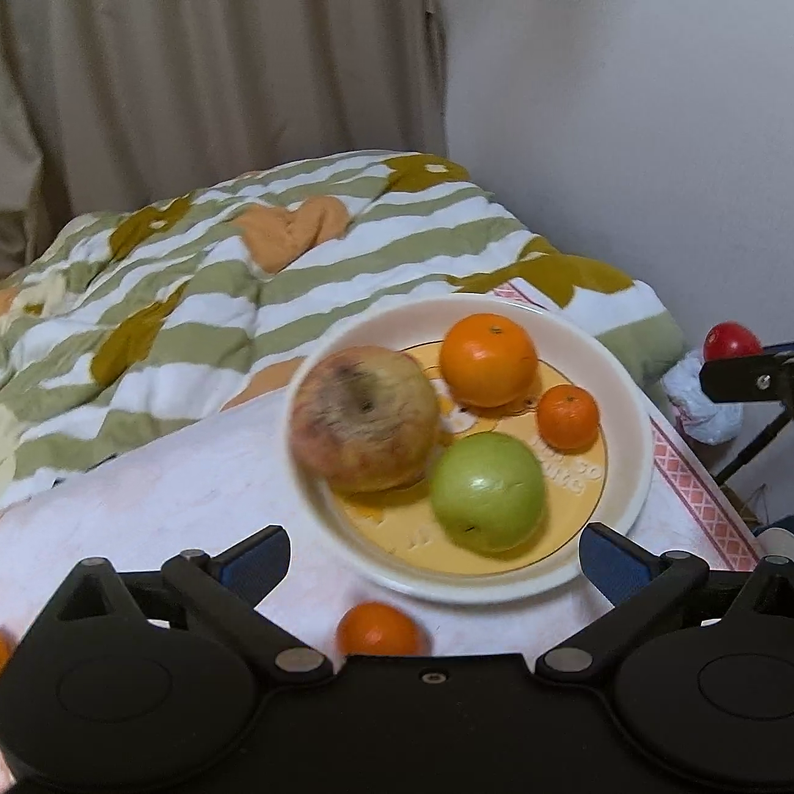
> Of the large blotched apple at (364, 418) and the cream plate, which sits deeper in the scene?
the cream plate
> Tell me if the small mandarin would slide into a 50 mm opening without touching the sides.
yep
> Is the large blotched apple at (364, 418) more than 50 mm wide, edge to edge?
yep
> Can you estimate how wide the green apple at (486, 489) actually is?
53 mm
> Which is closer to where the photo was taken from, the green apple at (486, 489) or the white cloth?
the green apple
